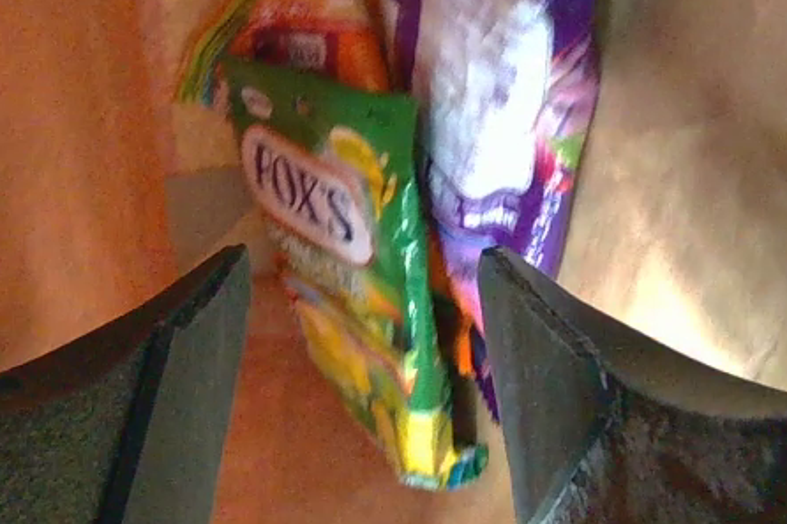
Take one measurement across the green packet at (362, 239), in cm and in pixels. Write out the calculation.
Real size ~ 15.8 cm
Edge pixels: (309, 74), (444, 488)
Size in pixels = sqrt((444 - 309)**2 + (488 - 74)**2) = 435 px
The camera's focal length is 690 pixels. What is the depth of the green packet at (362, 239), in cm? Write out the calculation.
Depth = focal length * real size / size in pixels = 690 * 15.8 / 435 = 25.1 cm
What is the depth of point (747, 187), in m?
0.128
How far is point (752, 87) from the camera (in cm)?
12.3
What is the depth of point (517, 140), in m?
0.172
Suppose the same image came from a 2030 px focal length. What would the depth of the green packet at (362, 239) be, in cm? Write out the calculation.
Depth = focal length * real size / size in pixels = 2030 * 15.8 / 435 = 73.7 cm
